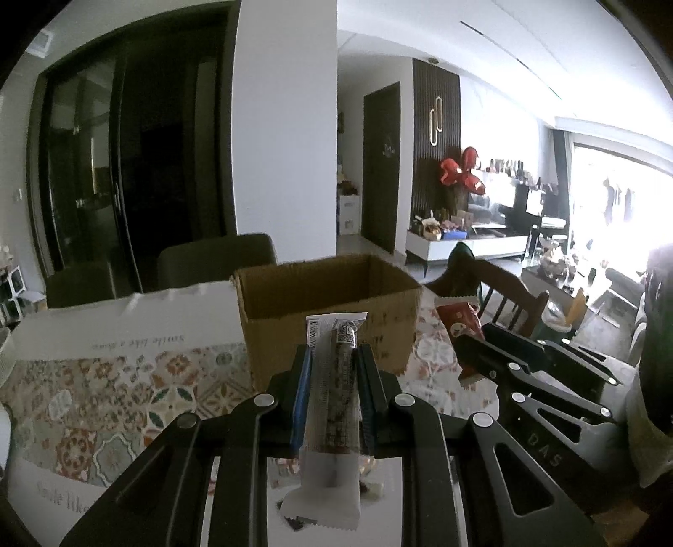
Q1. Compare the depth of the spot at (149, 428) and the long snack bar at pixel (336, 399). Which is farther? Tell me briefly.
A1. The spot at (149, 428) is the more distant one.

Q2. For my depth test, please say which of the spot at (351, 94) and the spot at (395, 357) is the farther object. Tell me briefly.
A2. It's the spot at (351, 94).

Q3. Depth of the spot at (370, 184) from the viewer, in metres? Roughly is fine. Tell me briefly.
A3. The camera is 3.3 m from the spot at (370, 184).

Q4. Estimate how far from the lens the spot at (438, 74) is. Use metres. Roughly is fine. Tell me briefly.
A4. Estimated at 1.9 m.

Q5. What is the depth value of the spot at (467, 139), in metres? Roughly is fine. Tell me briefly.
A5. 2.4 m.

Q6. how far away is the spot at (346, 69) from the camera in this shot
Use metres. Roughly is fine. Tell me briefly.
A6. It's roughly 2.4 m from the lens.

